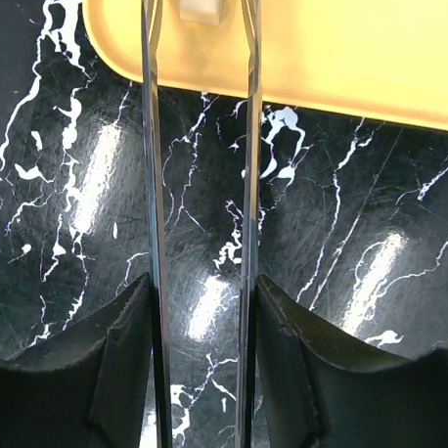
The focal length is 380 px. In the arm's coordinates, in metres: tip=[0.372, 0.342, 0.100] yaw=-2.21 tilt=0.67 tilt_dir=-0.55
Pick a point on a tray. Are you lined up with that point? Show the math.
Tray: pixel (424, 60)
Going straight down, the gripper lands at: (214, 237)
Gap right in the image ~ 0.110 m
Gap up in the image ~ 0.097 m
Image right, in the arm's axes = (cos(yaw), sin(yaw)) = (cos(-2.21), sin(-2.21)) = (-0.597, -0.803)
Image up, in the arm's axes = (-sin(yaw), cos(yaw)) = (0.803, -0.597)
Move = gap right * image right + gap up * image up = 0.110 * (-0.597, -0.803) + 0.097 * (0.803, -0.597) = (0.012, -0.146) m
Goal = tip + move = (0.372, 0.342) + (0.012, -0.146) = (0.384, 0.196) m
Distance to move = sqrt(0.012**2 + (-0.146)**2) = 0.146 m
Lined up (within 0.02 m)? 0.146 >= 0.02, so no
